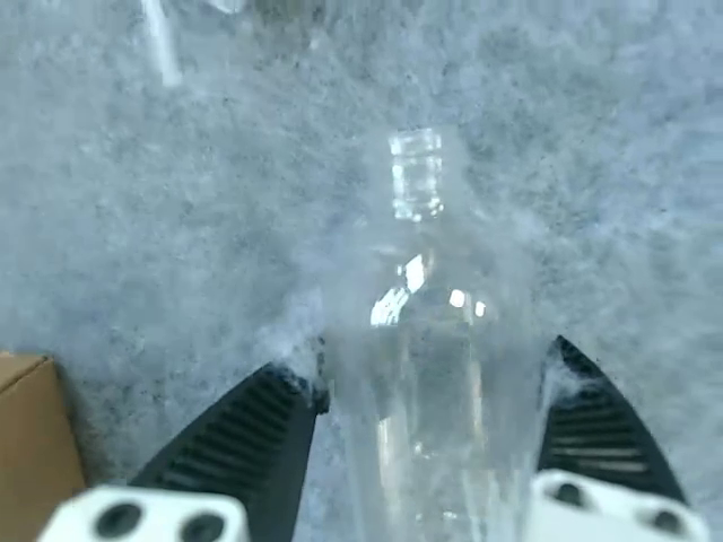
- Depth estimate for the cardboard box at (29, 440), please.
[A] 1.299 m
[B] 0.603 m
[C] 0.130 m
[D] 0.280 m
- [C] 0.130 m
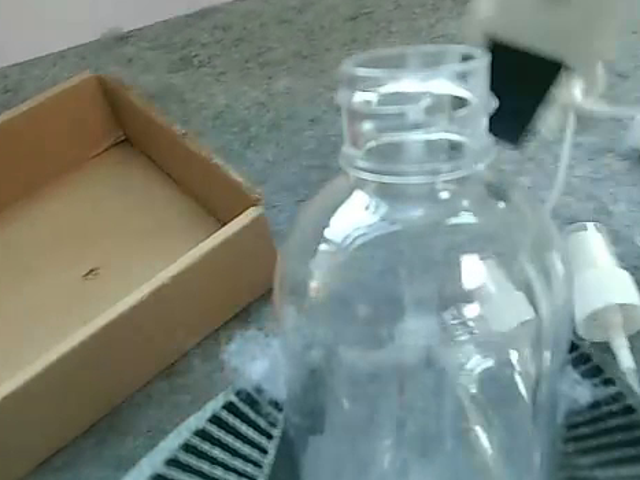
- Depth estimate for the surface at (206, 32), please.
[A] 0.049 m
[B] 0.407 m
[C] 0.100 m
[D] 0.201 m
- [B] 0.407 m
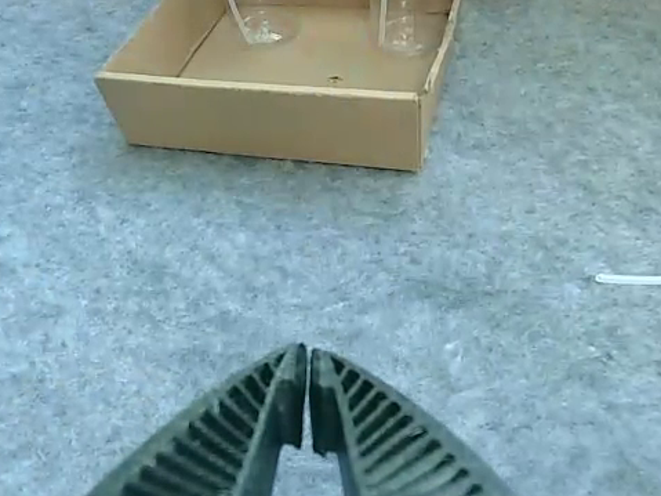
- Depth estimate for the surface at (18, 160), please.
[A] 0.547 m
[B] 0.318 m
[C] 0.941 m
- [B] 0.318 m
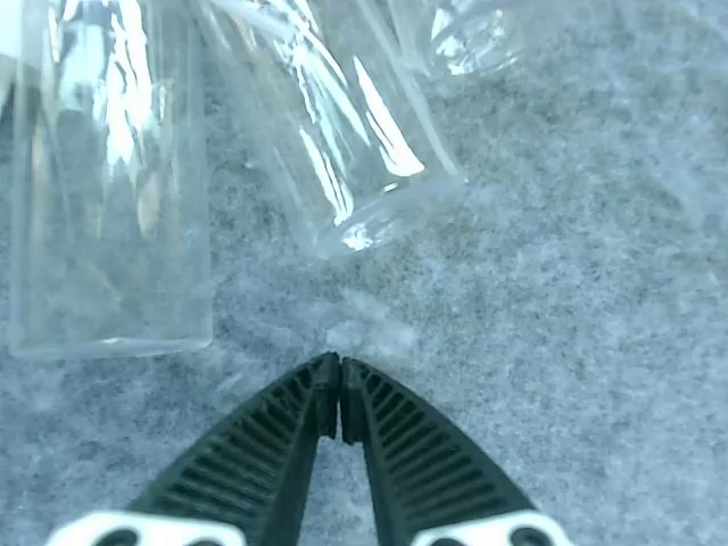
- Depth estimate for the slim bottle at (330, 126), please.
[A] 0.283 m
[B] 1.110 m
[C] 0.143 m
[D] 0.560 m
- [C] 0.143 m
